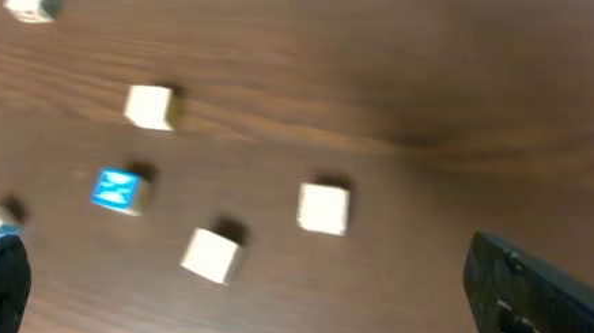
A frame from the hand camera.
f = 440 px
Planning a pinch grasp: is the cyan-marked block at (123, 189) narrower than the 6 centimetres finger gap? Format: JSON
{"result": true}
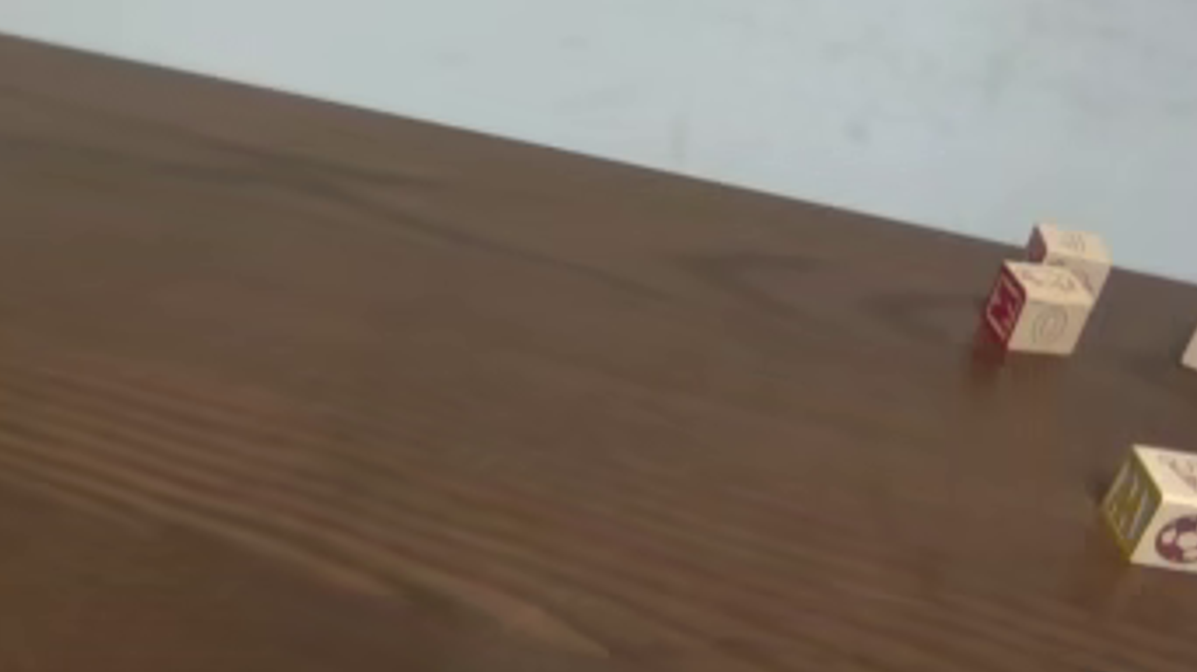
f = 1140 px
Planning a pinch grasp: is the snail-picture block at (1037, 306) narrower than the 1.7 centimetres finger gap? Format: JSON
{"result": false}
